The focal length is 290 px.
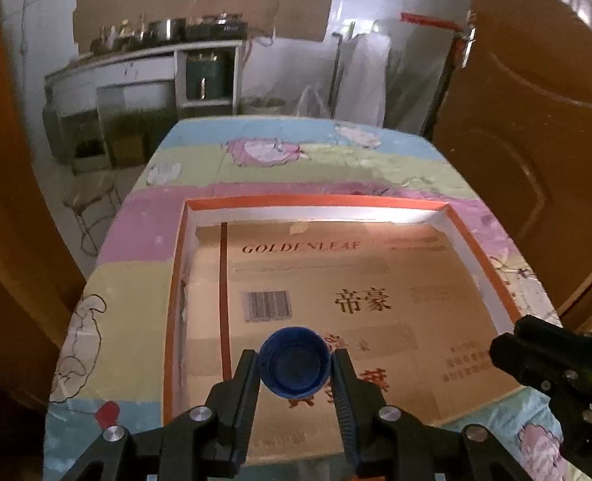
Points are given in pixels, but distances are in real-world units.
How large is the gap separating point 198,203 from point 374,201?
0.180 meters

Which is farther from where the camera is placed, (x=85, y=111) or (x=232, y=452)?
(x=85, y=111)

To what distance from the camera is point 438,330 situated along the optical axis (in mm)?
222

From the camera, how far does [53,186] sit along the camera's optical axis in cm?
145.1

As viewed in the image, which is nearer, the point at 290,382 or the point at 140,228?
the point at 290,382

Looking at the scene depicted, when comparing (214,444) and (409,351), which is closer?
(214,444)

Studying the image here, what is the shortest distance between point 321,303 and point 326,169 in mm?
237

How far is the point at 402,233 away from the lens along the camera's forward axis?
0.312 meters

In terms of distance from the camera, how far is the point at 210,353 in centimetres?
18.7

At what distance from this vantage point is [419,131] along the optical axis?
1.211 m

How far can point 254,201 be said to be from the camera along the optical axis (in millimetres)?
284

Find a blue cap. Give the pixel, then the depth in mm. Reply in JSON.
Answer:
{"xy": [295, 361], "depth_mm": 109}

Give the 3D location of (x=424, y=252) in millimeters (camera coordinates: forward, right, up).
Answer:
(292, 137, -10)

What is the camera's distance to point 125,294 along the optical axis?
0.707ft

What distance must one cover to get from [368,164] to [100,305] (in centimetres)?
40.1

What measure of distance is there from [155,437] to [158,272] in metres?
0.196

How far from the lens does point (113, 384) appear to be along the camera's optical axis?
159mm

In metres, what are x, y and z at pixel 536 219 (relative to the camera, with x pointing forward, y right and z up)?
(0.534, 0.581, 0.077)
